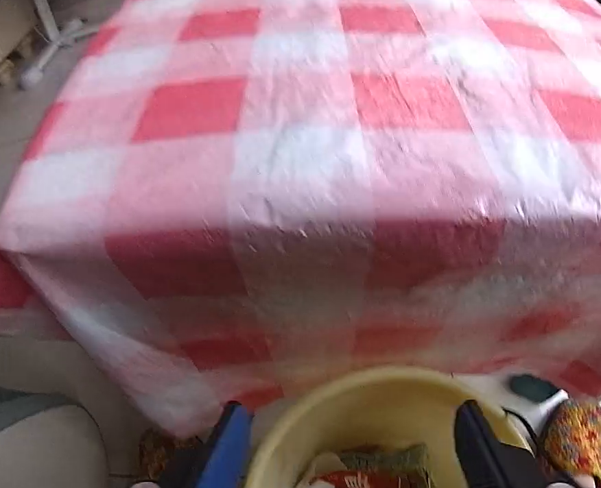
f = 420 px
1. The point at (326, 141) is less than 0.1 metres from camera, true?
No
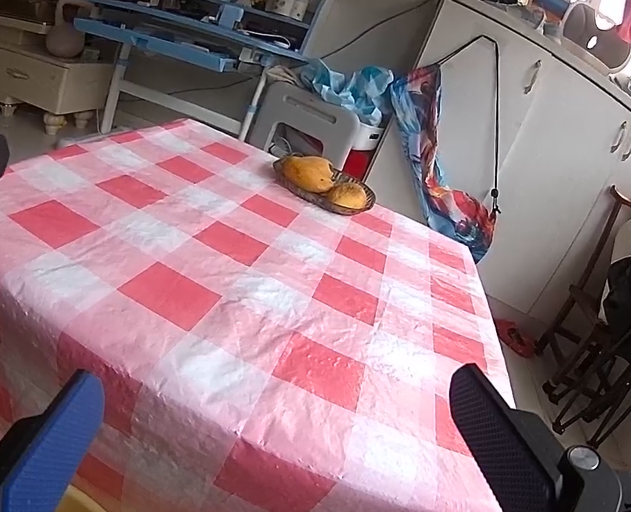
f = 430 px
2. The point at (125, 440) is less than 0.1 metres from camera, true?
No
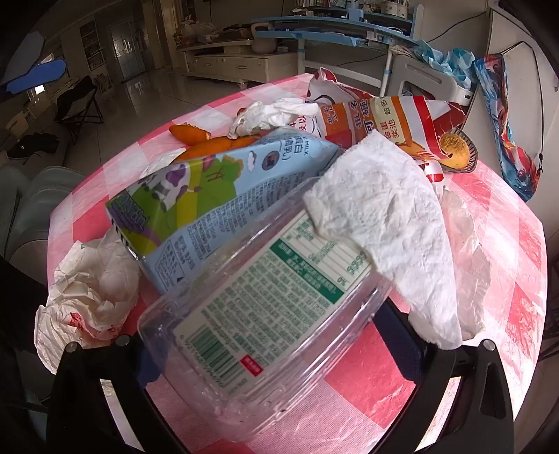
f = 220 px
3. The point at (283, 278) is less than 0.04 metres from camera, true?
No
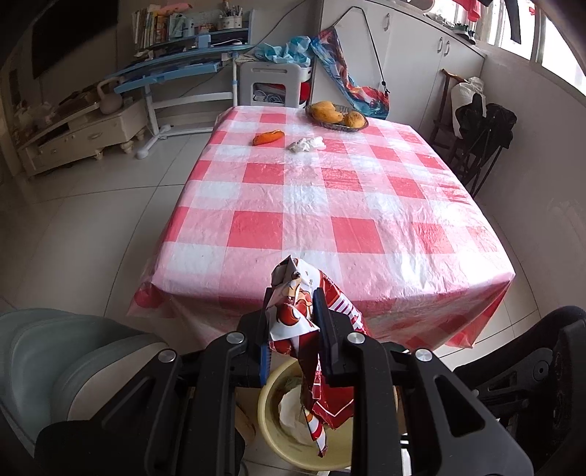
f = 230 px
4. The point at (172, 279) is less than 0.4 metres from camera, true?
Yes
